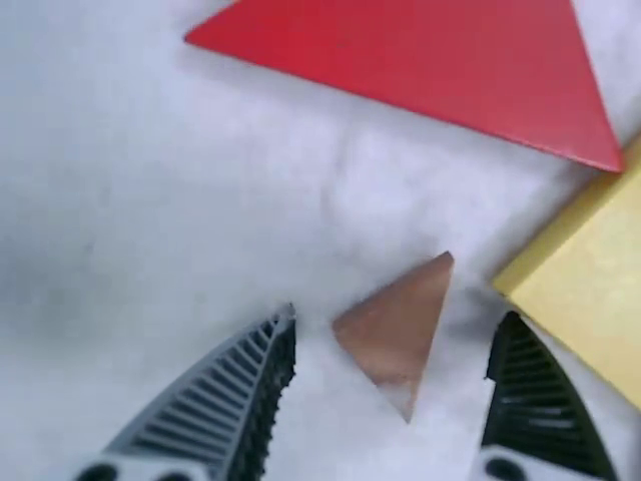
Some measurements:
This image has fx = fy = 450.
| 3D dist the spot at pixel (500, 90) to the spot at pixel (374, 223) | 4 centimetres. |
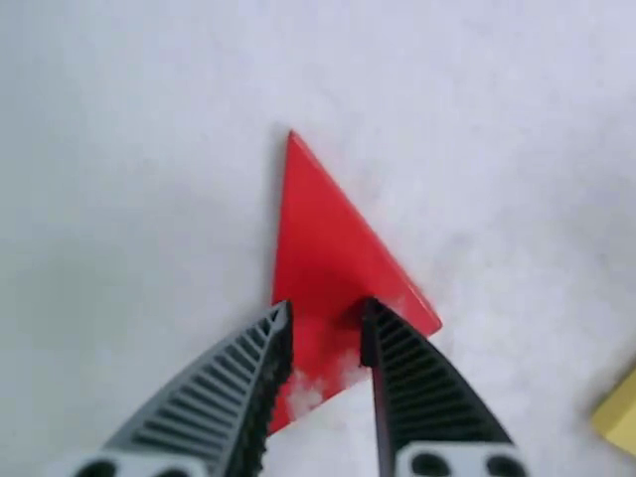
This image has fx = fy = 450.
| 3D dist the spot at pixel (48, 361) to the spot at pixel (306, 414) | 8 centimetres. |
